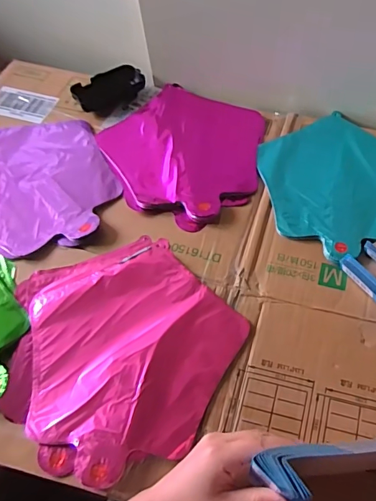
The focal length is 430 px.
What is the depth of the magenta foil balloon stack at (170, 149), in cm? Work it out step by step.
Endpoints: (95, 136), (263, 136)
Real span ≈ 23.9 cm
Span in the image = 263 - 95 = 168 px
Depth = focal length · real span / span in the image = 430 · 23.9 / 168 = 61.2 cm
